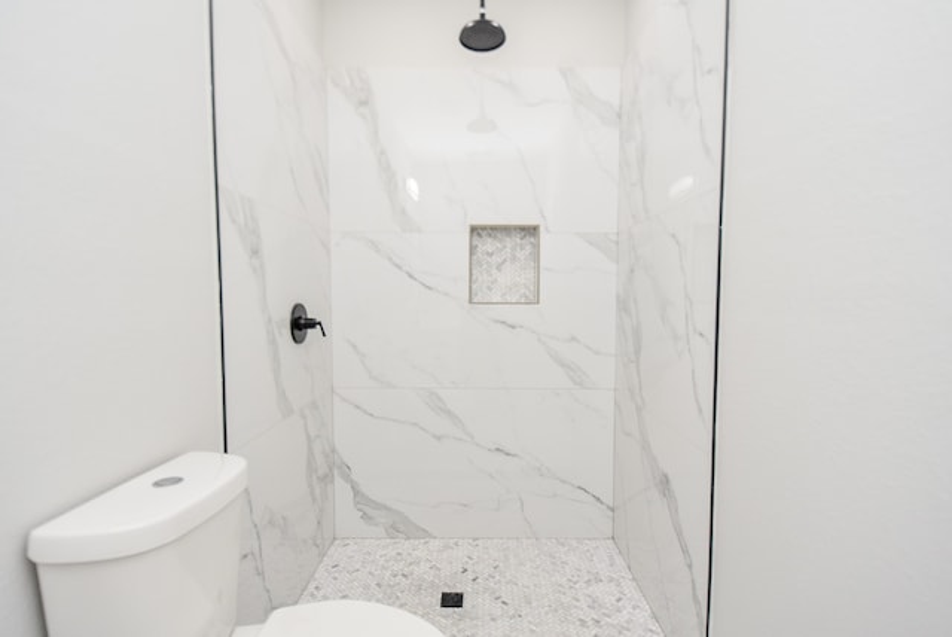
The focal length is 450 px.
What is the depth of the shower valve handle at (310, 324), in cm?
157.6
